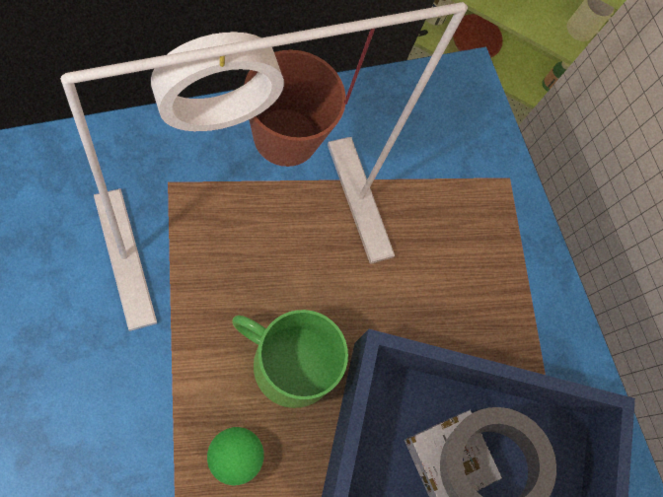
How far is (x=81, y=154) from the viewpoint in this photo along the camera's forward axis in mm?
834

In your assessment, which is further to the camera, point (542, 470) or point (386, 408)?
point (386, 408)

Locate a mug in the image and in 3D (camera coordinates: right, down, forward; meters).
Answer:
(296, 356), at (-0.038, 0.119, 0.796)

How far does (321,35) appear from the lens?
0.495 meters

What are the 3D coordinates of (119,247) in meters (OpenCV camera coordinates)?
(-0.219, -0.002, 0.751)

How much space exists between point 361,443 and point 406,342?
0.411 ft

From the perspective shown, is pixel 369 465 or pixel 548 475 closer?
pixel 548 475

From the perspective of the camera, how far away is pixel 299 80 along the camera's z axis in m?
0.647

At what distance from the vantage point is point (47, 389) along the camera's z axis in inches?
29.40

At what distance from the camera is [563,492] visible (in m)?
0.798

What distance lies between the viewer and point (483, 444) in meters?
0.772

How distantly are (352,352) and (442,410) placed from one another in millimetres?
119

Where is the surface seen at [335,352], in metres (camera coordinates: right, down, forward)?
(0.005, 0.112, 0.779)

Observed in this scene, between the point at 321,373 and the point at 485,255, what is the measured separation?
0.827ft

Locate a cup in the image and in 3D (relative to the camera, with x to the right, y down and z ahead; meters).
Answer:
(299, 109), at (-0.030, -0.131, 0.680)

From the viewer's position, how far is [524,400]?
824mm

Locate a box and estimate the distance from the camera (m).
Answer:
(431, 451), 0.760 m

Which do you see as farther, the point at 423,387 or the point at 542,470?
the point at 423,387

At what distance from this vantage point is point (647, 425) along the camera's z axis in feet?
3.832

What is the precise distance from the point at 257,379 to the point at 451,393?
22.0cm
